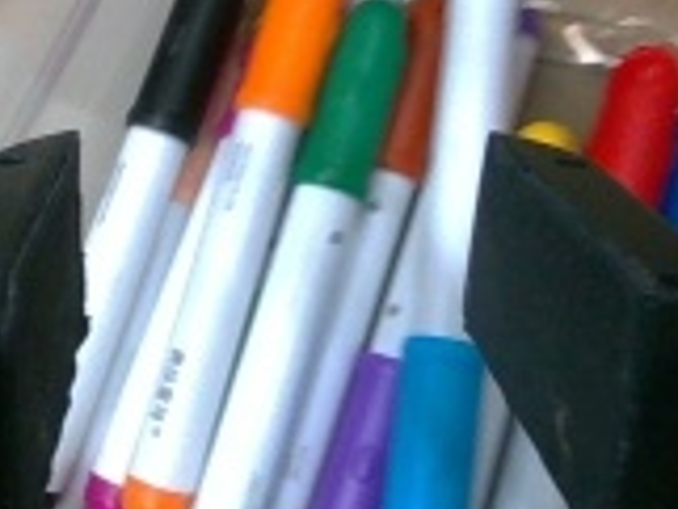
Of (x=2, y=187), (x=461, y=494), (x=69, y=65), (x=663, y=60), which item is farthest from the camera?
(x=69, y=65)

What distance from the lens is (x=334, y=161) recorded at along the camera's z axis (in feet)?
0.66

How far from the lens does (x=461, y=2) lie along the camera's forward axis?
204 mm

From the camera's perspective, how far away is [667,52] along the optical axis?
212 mm

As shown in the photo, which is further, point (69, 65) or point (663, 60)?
point (69, 65)

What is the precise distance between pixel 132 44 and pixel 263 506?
125mm

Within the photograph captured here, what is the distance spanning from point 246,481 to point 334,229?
5.5 cm

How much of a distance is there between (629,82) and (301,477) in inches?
4.38

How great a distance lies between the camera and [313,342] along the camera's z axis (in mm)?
197

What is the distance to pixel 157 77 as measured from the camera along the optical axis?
8.06 inches

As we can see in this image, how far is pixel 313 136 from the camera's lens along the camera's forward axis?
20.3 cm

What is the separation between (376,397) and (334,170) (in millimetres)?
49

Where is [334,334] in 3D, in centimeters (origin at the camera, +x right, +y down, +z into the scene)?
(-0.2, 1.7, 20.2)

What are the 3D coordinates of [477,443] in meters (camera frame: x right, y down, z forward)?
(0.026, 0.037, 0.191)

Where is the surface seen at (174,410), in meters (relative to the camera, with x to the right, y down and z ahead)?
(-0.035, 0.032, 0.192)

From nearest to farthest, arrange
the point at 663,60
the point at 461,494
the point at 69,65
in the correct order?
1. the point at 461,494
2. the point at 663,60
3. the point at 69,65

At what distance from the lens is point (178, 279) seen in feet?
0.67

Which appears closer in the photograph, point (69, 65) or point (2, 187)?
point (2, 187)

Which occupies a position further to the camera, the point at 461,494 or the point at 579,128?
the point at 579,128

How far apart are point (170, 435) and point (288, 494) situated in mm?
28

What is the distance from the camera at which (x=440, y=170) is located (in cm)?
20.1

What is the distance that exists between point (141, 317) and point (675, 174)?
11.9 cm

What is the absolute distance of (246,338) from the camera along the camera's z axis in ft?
0.64
